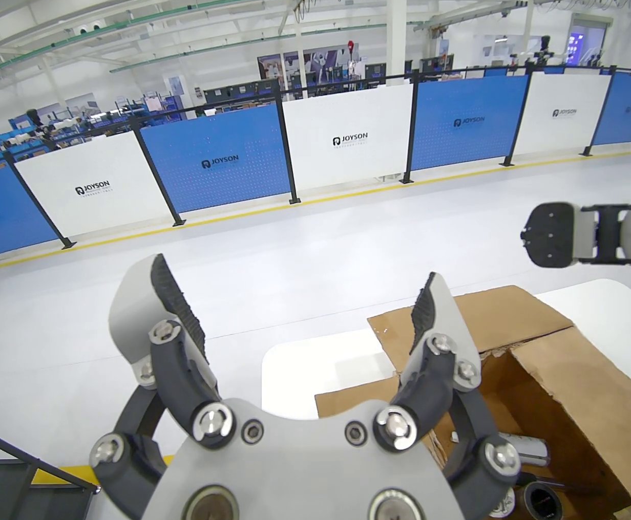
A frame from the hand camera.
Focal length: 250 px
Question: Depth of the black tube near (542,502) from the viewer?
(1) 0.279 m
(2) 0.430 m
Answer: (1)

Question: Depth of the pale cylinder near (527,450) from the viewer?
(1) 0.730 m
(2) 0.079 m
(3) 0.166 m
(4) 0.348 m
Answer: (4)

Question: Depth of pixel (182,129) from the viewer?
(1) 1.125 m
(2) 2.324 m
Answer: (2)

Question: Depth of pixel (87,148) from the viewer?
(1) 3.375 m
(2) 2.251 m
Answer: (2)

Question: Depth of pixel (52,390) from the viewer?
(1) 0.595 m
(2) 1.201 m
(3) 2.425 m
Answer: (2)

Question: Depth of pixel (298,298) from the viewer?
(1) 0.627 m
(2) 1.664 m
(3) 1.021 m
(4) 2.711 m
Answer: (2)

